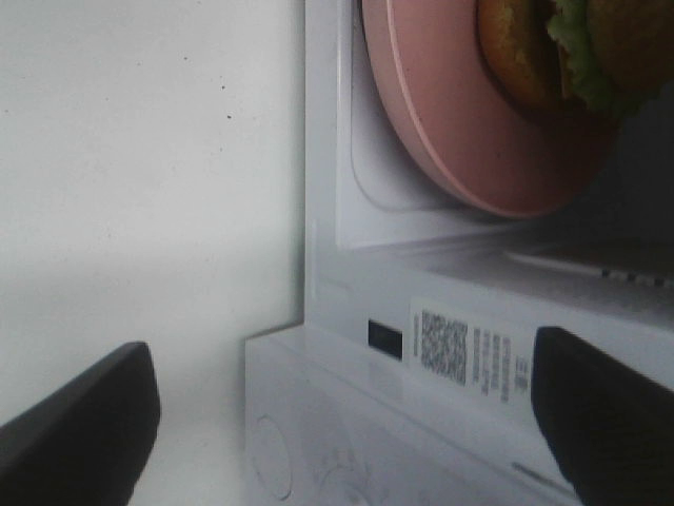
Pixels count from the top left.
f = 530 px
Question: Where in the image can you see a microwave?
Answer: column 315, row 421

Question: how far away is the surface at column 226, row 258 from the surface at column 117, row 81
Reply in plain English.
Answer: The direct distance between the surface at column 117, row 81 and the surface at column 226, row 258 works out to 88mm.

